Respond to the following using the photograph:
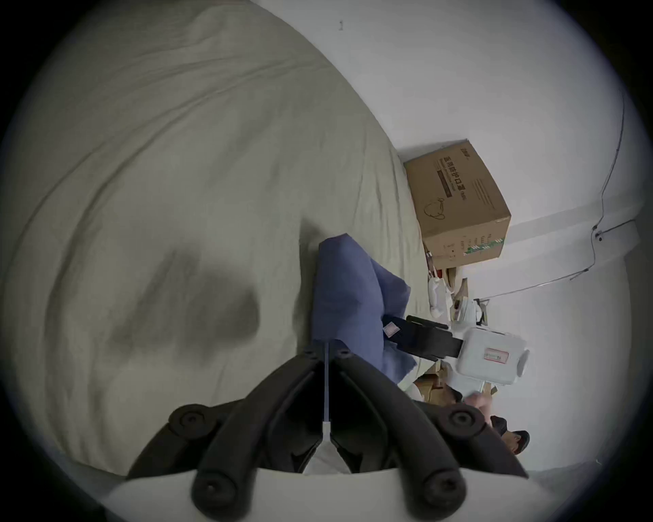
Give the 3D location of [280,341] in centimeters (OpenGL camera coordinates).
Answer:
(-3.8, -6.4, -14.5)

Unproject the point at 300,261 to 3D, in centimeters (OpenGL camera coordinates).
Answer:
(-2.4, 0.0, -18.0)

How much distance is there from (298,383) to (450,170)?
1.229 meters

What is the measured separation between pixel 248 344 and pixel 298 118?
28.1 cm

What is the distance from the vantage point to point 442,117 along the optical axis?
2.484 feet

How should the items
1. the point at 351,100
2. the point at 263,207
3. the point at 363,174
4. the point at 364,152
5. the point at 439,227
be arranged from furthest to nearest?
the point at 439,227, the point at 351,100, the point at 364,152, the point at 363,174, the point at 263,207

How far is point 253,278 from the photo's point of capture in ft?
0.450

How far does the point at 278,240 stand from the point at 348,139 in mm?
316

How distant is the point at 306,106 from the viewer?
0.818ft

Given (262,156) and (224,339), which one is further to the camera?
(262,156)

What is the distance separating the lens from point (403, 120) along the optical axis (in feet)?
2.737

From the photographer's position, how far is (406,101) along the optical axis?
719 mm

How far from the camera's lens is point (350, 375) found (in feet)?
0.235

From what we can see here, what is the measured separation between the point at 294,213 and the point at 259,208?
1.60 inches

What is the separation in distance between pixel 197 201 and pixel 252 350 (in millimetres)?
112

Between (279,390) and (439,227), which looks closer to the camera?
(279,390)

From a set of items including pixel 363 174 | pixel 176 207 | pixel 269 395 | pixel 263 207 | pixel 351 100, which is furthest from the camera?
pixel 351 100

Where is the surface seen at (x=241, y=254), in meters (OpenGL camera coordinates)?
(-0.062, 0.005, -0.132)

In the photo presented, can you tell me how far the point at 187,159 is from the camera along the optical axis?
3.98 inches

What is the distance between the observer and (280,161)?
17.9 centimetres

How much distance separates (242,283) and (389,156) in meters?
0.820

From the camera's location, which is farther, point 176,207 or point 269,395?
point 176,207

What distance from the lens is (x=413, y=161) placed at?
1.070 m
